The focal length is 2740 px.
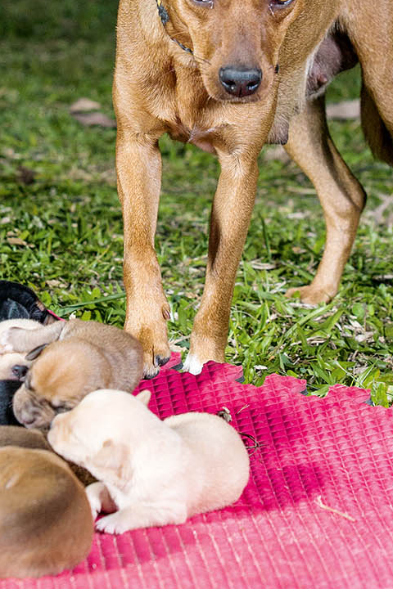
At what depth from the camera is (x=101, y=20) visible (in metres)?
16.4

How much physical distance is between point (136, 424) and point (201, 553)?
0.29 meters

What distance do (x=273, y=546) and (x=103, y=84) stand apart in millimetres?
8540

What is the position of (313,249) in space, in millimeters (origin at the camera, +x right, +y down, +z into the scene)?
(415, -157, 9666)

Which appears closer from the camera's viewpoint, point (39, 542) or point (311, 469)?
point (39, 542)

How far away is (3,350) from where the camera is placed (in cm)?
634

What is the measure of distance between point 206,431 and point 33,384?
386 mm

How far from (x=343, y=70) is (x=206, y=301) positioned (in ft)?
5.03

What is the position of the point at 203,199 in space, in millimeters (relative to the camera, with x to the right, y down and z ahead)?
(28, -375, 10777)

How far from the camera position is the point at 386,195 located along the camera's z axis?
11.3 metres

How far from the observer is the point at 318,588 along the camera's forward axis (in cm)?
524

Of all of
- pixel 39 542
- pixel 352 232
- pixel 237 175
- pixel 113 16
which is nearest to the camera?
pixel 39 542

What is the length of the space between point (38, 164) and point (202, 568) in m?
6.06

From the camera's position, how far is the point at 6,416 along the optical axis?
19.2 feet

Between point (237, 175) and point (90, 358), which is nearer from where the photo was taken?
point (90, 358)

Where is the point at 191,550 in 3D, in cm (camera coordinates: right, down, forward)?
(-1, 51, 548)

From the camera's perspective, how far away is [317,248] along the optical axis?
31.8ft

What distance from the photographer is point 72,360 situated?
591cm

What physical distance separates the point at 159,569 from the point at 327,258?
3.79 m

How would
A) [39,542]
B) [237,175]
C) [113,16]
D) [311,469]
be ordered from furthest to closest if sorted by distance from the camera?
[113,16], [237,175], [311,469], [39,542]

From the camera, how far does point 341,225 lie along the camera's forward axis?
9140 millimetres

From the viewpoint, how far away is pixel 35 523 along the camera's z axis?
199 inches

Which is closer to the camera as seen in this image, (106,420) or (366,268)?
(106,420)
